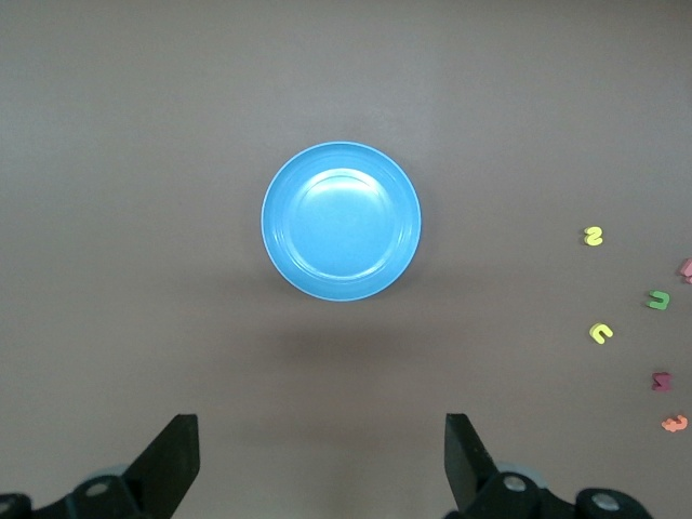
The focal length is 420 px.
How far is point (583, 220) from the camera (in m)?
0.542
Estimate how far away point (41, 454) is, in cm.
59.2
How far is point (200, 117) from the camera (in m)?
0.517
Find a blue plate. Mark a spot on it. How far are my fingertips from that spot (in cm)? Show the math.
Where the fingertips would meet: at (323, 422), depth ≈ 16.4 cm
Blue plate: at (340, 210), depth ≈ 53.2 cm
Forward = object depth - fingertip depth = 53.2 - 16.4 = 36.8 cm
Right of the fingertips ≈ -0.2 cm
Down from the fingertips ≈ -13.0 cm
Distance = sqrt(forward^2 + right^2 + down^2) = sqrt(36.8^2 + (-0.2)^2 + (-13.0)^2) = 39.0 cm
